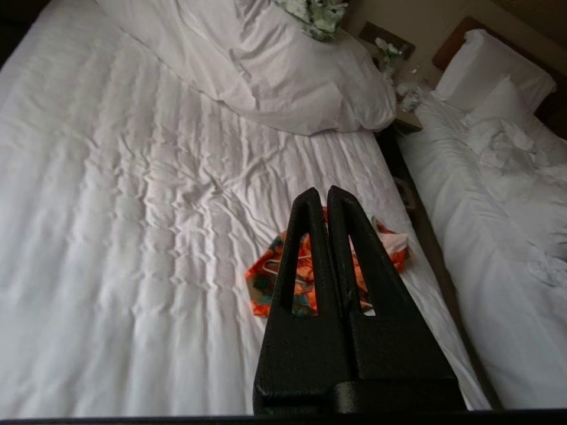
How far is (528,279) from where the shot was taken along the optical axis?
1.374 metres

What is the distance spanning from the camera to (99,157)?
0.827 meters

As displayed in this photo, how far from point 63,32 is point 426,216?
64.88 inches

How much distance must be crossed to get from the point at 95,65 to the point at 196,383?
0.860 m

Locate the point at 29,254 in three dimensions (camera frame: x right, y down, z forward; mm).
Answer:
(-414, 69, 622)

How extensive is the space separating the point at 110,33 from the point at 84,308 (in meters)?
0.890

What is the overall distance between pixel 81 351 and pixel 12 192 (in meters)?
0.326

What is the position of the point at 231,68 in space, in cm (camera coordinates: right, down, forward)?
(-15.2, -41.8, 111.3)

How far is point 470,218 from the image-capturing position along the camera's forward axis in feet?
5.257

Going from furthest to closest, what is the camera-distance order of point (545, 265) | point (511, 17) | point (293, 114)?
point (511, 17) → point (545, 265) → point (293, 114)

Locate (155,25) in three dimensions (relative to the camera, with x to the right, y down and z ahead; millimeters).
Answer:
(-377, -551, 1129)

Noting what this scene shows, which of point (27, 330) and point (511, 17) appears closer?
point (27, 330)

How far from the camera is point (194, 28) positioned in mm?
1118

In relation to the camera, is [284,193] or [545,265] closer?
[284,193]

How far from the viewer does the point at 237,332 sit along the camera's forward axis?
2.310 ft

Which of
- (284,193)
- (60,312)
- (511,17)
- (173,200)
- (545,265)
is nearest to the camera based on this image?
(60,312)

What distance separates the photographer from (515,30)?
2156mm

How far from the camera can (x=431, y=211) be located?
1.827 metres

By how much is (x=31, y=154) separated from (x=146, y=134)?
0.856 ft

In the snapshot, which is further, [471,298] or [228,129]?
[471,298]

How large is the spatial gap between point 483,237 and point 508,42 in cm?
137.7

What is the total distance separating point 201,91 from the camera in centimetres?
116.5

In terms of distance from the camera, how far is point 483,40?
6.646 ft
